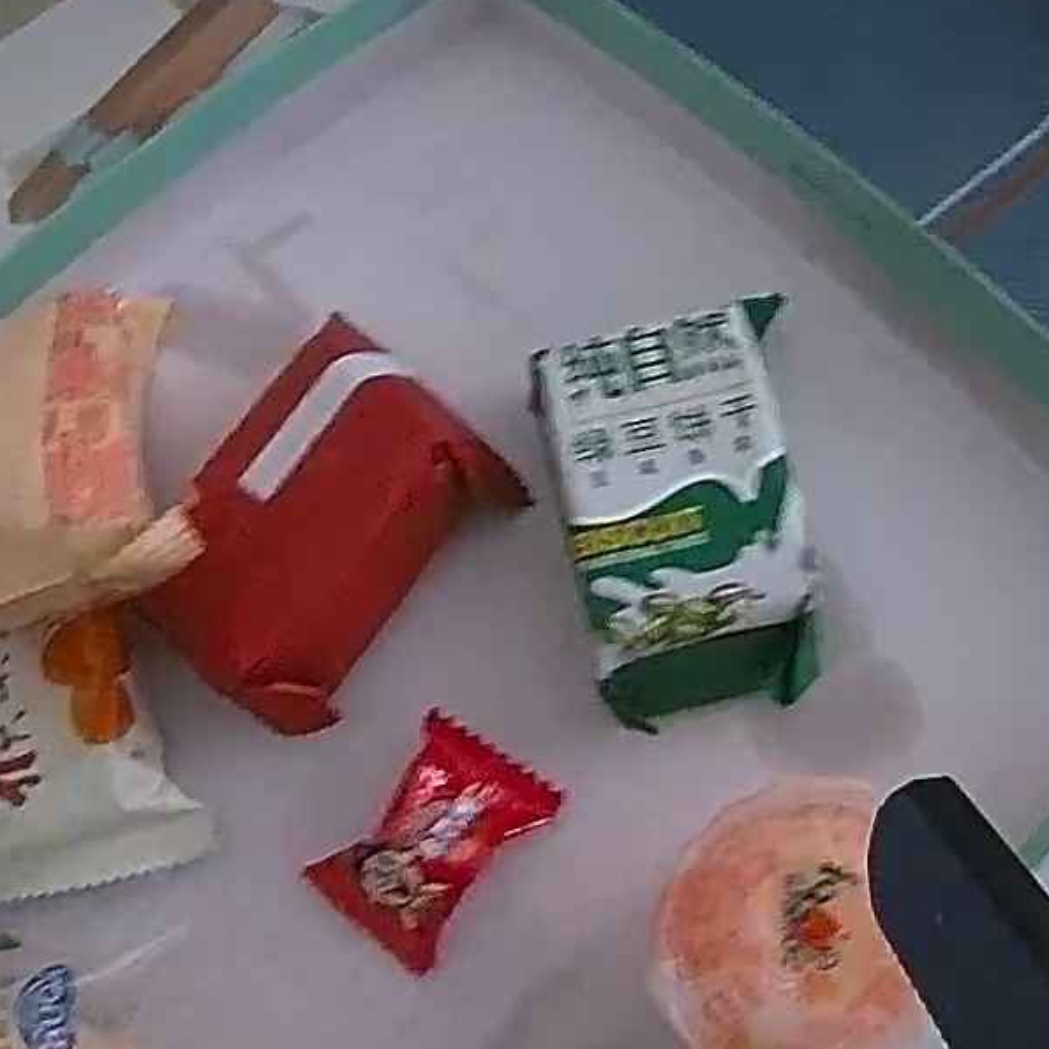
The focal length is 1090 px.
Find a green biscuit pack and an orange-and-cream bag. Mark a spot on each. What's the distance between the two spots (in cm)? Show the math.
Green biscuit pack: at (684, 535), depth ≈ 17.7 cm
Orange-and-cream bag: at (23, 491), depth ≈ 17.1 cm
Offset across the image ≈ 11.0 cm
Depth offset = 17.7 − 17.1 = 0.6 cm
Straight-line distance = √(offset across the image² + depth offset²) = √(11.0² + 0.6²) = 11.0 cm
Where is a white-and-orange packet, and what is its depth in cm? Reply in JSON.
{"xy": [50, 755], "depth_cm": 18.9}
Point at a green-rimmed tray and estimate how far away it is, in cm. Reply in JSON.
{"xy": [887, 261], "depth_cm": 20.3}
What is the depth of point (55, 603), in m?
0.18
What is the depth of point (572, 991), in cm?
17.4
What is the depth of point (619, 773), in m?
0.19
